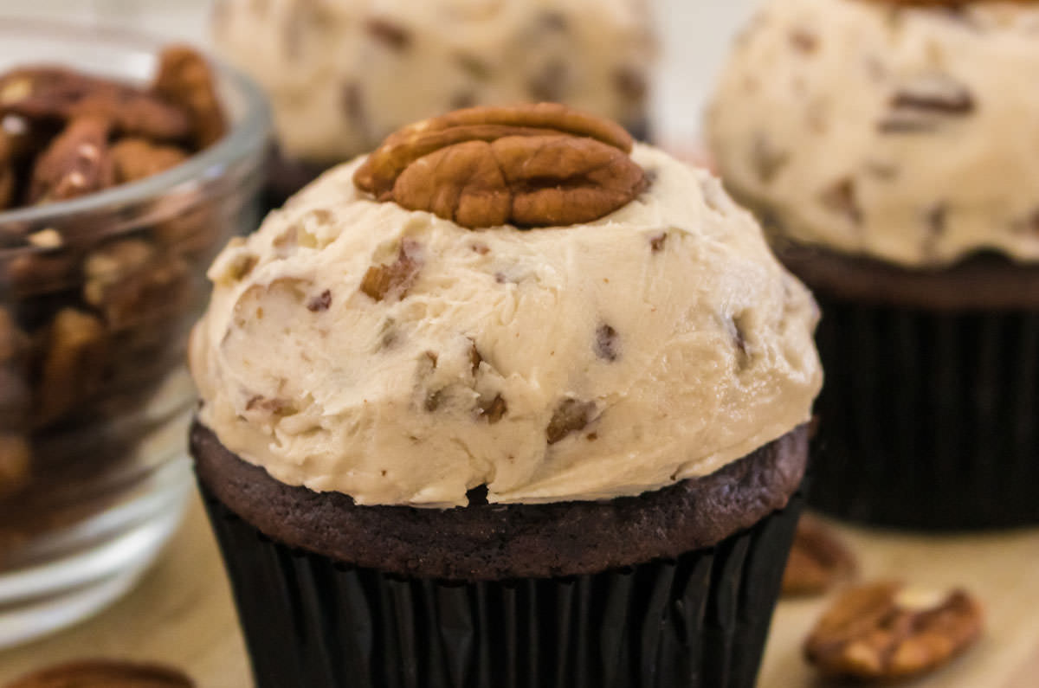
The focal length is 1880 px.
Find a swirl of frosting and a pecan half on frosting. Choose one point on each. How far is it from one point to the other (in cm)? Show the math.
Swirl of frosting: at (503, 347), depth ≈ 19.3 cm
Pecan half on frosting: at (507, 167), depth ≈ 20.2 cm
Offset in the image plane ≈ 1.9 cm
Depth offset = 20.2 − 19.3 = 0.9 cm
Total distance = √(offset in the image plane² + depth offset²) = √(1.9² + 0.9²) = 2.1 cm
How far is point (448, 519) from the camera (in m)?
0.20
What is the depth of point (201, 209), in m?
0.24
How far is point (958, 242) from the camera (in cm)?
25.5
